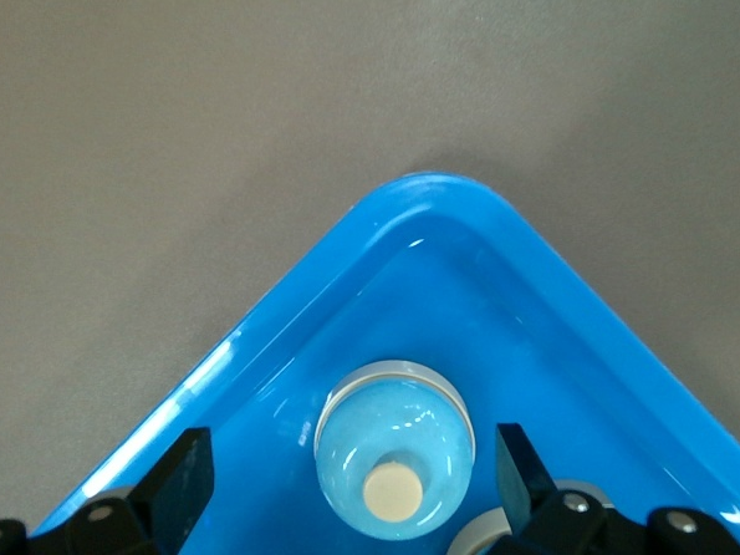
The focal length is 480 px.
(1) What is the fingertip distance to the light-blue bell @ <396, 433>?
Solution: Roughly 14 millimeters.
